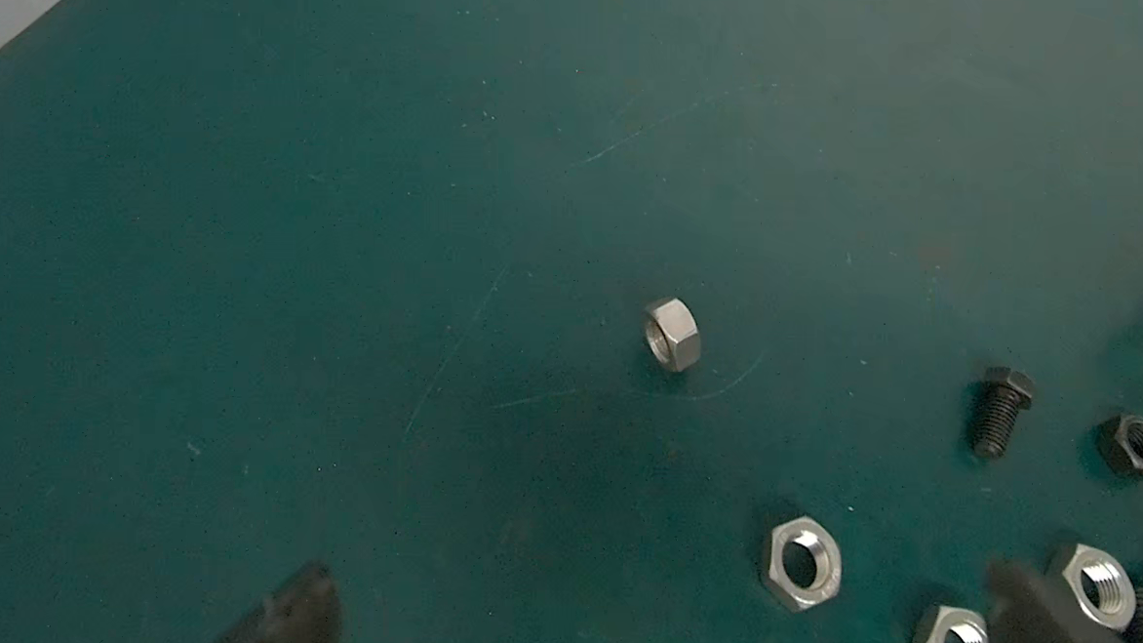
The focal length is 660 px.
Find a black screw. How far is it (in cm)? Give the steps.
Pixel: (1000, 415)
Edge pixels: (984, 459), (1014, 369)
Size in the image = sqrt((1014 - 984)^2 + (459 - 369)^2) = 95 px
Actual size ≈ 3.5 cm
Depth = focal length * actual size / size in the image = 660 * 3.5 / 95 = 24.3 cm
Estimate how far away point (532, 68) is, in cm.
32.0
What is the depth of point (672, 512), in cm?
22.4
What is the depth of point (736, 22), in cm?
36.2
